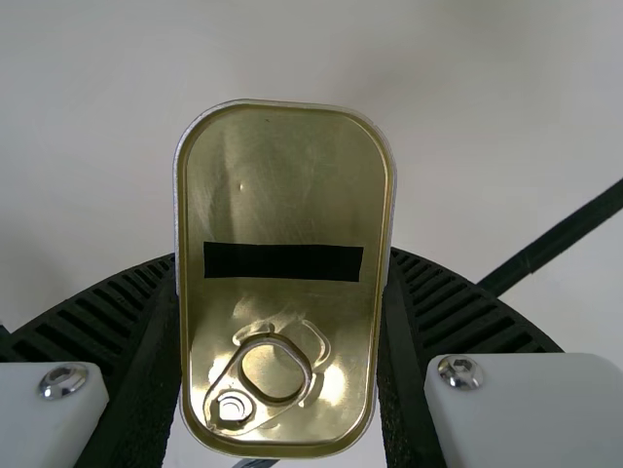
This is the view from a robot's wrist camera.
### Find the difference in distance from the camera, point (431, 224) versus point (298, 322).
15.8 centimetres.

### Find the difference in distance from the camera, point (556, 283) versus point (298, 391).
17.0 centimetres.

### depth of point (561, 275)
27.2 centimetres.

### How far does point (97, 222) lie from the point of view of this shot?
23.8 centimetres.

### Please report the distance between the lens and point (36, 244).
23.5 centimetres.

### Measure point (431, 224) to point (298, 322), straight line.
18.1 centimetres.

